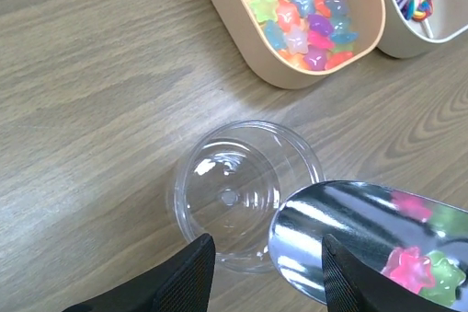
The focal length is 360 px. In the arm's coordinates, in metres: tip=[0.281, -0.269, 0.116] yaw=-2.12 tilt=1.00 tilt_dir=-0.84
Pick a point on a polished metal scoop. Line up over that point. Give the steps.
Polished metal scoop: at (450, 255)
Where the gripper would land: (210, 235)
Offset right in the picture: about 0.080 m
Offset up in the picture: about -0.007 m
Picture right, in the arm's axes = (cos(yaw), sin(yaw)) = (cos(-2.12), sin(-2.12)) = (-0.522, -0.853)
Picture up, in the arm's axes = (-sin(yaw), cos(yaw)) = (0.853, -0.522)
Move = offset right * picture right + offset up * picture up = 0.080 * (-0.522, -0.853) + (-0.007) * (0.853, -0.522) = (-0.048, -0.065) m
Goal = tip + move = (0.281, -0.269) + (-0.048, -0.065) = (0.233, -0.334) m
Distance to move = sqrt((-0.048)^2 + (-0.065)^2) = 0.081 m
Lined up before moving (within 0.02 m)? 0.081 >= 0.02, so no
